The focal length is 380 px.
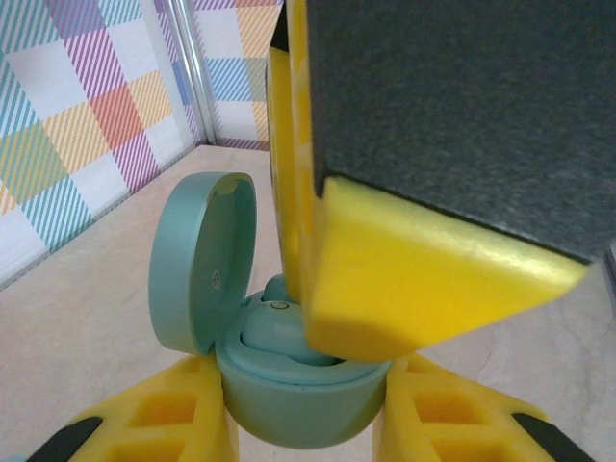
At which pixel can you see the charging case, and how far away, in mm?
[299,398], 66 mm

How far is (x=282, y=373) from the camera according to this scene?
67mm

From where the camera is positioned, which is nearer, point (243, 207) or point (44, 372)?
point (243, 207)

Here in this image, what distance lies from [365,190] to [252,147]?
86.5 centimetres

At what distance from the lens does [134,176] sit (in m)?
0.704

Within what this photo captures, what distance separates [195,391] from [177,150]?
80.5 centimetres

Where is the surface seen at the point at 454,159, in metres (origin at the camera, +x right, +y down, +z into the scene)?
(0.015, -0.007, 0.037)

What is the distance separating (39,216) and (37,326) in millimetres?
189

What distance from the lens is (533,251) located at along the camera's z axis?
0.040 metres

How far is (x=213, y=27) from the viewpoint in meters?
0.737

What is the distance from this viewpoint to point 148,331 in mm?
420

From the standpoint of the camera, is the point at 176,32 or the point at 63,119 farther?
the point at 176,32

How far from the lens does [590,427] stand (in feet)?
0.975

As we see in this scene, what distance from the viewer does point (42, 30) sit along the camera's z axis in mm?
521

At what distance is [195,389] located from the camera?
0.068m

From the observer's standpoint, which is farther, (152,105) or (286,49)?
(152,105)

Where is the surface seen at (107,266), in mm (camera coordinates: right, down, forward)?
(-270, 47, 520)

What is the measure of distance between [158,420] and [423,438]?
45mm
